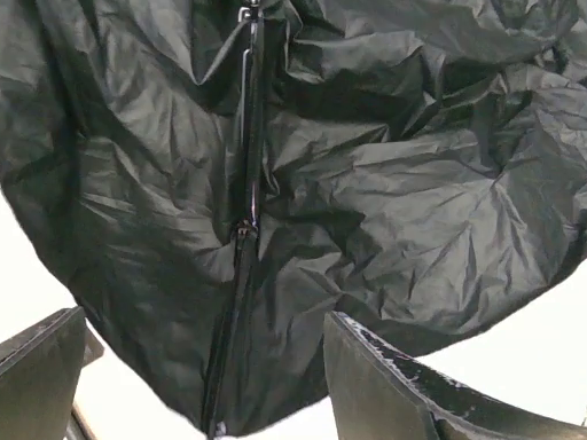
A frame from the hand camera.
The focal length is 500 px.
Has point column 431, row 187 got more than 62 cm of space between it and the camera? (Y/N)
N
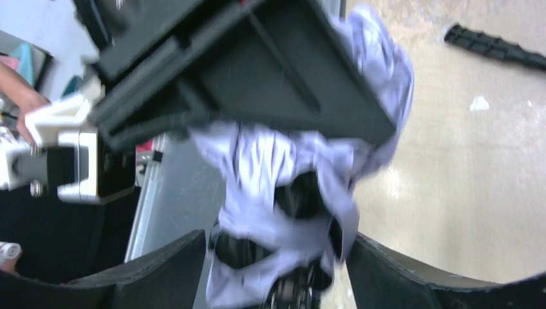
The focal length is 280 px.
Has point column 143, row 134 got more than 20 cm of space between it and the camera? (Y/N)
N
